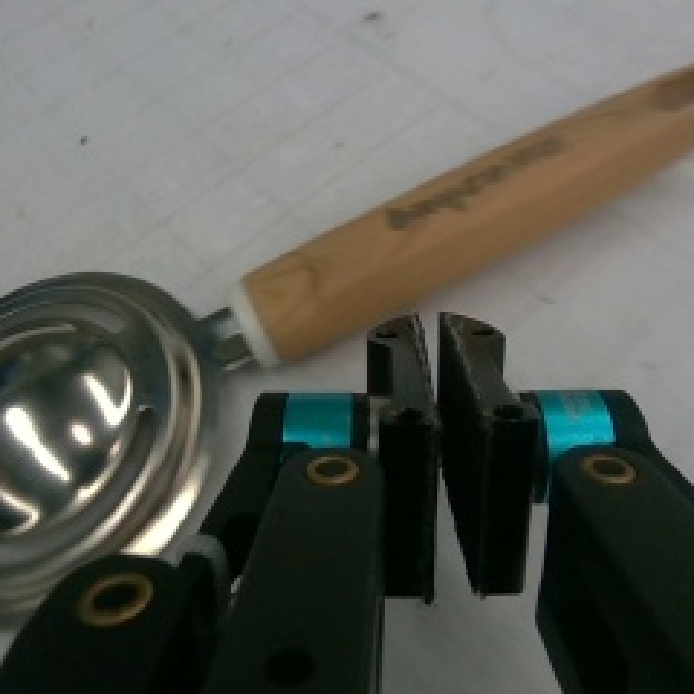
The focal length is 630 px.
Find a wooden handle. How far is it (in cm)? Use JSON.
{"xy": [510, 195], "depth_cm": 12.6}
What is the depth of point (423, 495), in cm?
7.5
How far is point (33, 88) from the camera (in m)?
0.18
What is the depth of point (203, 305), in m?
0.14
